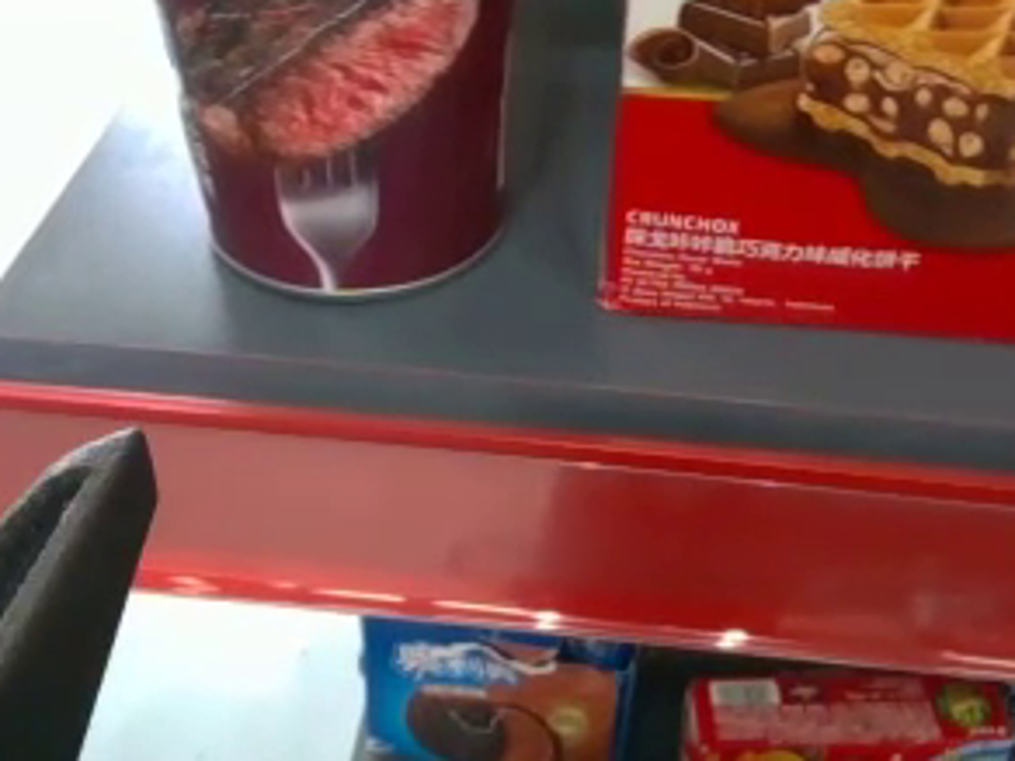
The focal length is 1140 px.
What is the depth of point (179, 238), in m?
0.247
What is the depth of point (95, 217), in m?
0.251
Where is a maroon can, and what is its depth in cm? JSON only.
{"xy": [338, 5], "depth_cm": 19.3}
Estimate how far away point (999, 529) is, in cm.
20.8
